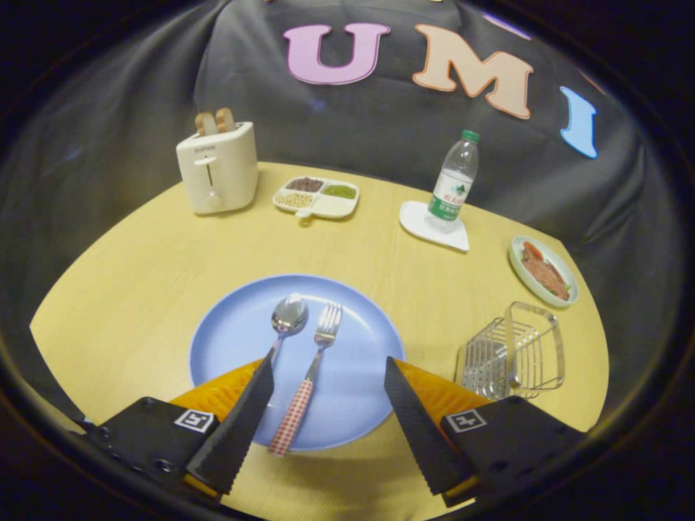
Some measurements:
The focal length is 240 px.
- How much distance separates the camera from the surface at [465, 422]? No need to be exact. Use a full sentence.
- Measured from the camera, the surface at [465, 422] is 58 mm away.
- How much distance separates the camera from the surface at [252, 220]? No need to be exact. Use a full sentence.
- Measured from the camera, the surface at [252, 220] is 388 mm away.
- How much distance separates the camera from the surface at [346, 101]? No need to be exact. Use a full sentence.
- Measured from the camera, the surface at [346, 101] is 487 mm away.
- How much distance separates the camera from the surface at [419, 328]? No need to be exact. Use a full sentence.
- Measured from the camera, the surface at [419, 328] is 270 mm away.
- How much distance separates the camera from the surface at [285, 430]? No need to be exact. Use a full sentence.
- Measured from the camera, the surface at [285, 430] is 138 mm away.
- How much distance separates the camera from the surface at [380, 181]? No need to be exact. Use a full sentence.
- Measured from the camera, the surface at [380, 181] is 576 mm away.
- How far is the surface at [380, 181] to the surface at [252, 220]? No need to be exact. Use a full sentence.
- In the real scene, the surface at [380, 181] and the surface at [252, 220] are separated by 348 mm, point to point.
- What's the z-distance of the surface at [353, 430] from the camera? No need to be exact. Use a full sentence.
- The z-distance from the camera to the surface at [353, 430] is 148 mm.
